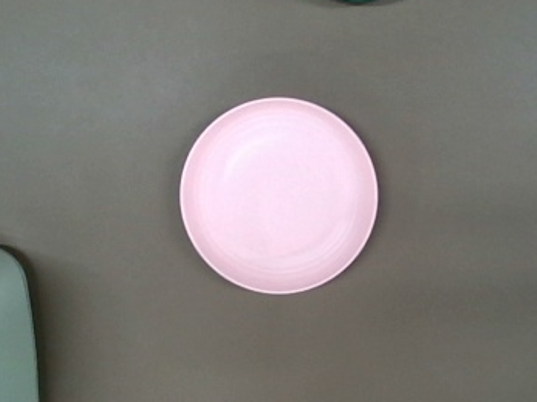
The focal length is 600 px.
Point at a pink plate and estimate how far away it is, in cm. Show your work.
Pixel: (280, 183)
Edge pixels: (181, 196), (376, 196)
Span in pixels = 376 - 181 = 195 px
Real span ≈ 19.6 cm
Depth = focal length · real span / span in pixels = 600 · 19.6 / 195 = 60.3 cm
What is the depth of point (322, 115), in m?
0.587
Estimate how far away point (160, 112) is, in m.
0.603
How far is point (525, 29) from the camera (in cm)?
57.9
